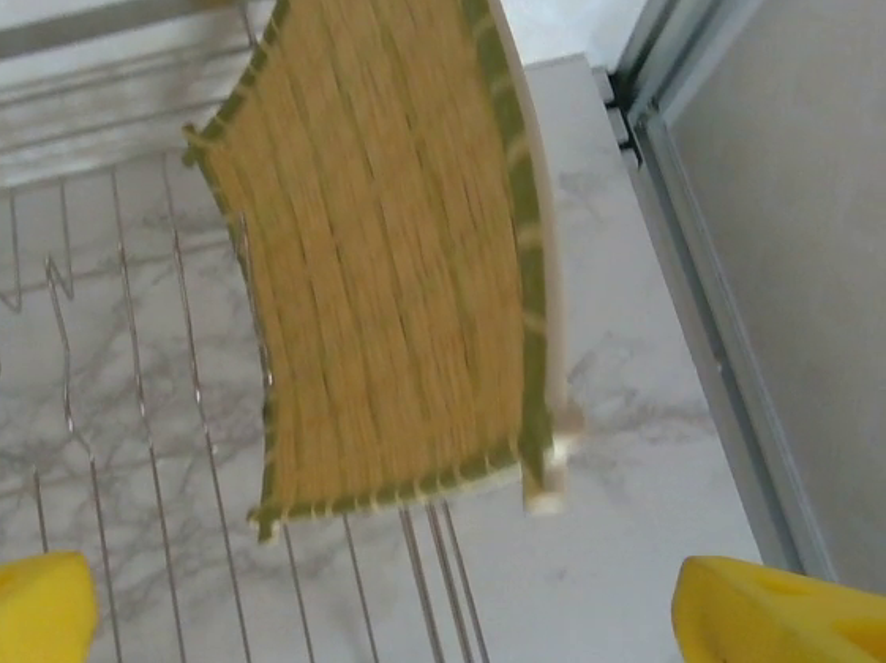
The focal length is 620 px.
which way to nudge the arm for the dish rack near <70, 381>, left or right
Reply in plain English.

To line up with the dish rack near <70, 381>, the gripper must shift left.

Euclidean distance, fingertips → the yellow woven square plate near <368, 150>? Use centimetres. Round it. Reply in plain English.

The yellow woven square plate near <368, 150> is located 16 centimetres from the end effector's fingertips.

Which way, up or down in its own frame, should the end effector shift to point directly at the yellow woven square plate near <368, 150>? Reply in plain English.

To aim directly at the yellow woven square plate near <368, 150>, the end effector must shift, in its own frame, up.

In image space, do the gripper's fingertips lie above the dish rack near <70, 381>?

No.

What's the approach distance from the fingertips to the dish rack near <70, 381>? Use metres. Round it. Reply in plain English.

The remaining forward travel before the fingers are even with the dish rack near <70, 381> is 0.24 metres.

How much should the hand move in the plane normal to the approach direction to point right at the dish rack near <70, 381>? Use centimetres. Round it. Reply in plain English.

The alignment correction needed for the dish rack near <70, 381> in the tool frame is 18 centimetres left and 9 centimetres down.

